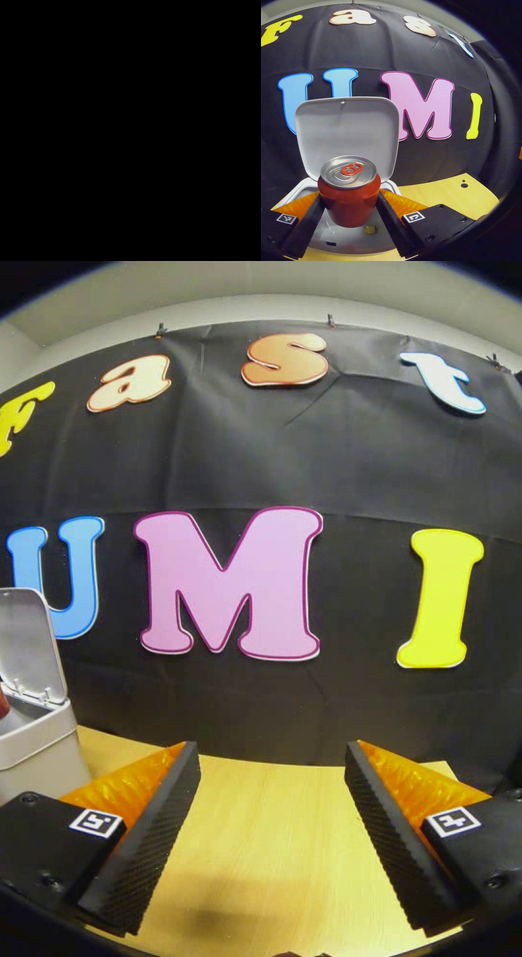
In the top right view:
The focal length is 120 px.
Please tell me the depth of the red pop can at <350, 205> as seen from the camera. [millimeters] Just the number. 82
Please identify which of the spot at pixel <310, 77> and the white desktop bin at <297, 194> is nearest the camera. white desktop bin at <297, 194>
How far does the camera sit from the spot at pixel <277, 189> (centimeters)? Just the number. 40.6
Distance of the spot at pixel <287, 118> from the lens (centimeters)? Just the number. 34.0
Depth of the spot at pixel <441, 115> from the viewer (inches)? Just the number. 20.3
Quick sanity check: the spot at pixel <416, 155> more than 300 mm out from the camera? Yes
